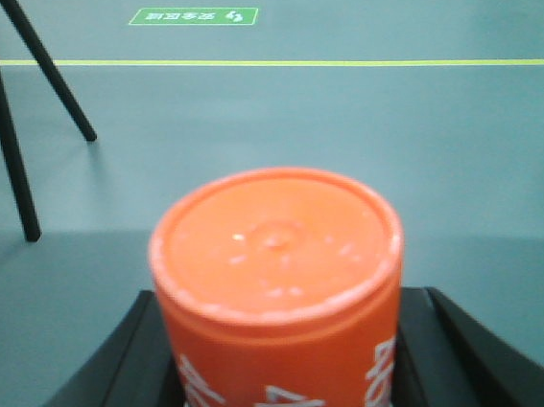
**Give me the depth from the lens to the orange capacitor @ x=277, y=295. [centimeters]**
It's 9.0 cm away.

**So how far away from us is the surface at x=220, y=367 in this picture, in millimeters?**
Looks like 92 mm.

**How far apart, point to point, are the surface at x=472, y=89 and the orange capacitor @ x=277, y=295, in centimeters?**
Best guess: 241.2 cm.

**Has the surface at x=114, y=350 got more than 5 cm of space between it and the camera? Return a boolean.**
True

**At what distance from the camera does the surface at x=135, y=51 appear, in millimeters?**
2719 mm.

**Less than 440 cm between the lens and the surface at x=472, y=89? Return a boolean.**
True

